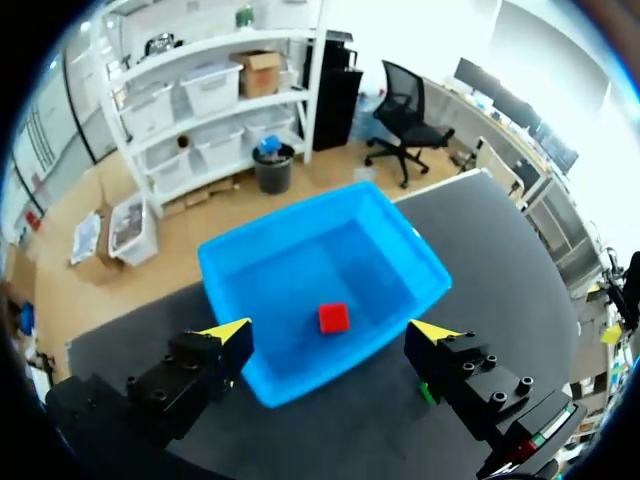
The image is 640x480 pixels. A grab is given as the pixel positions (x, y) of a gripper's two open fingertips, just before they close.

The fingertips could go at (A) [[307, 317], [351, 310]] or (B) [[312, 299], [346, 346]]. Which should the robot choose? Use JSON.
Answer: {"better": "A", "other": "blocked"}

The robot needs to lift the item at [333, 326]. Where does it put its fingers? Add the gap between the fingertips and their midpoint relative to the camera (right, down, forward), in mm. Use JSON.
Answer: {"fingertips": [[310, 323], [350, 318]], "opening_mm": 47, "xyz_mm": [2, 88, 232]}

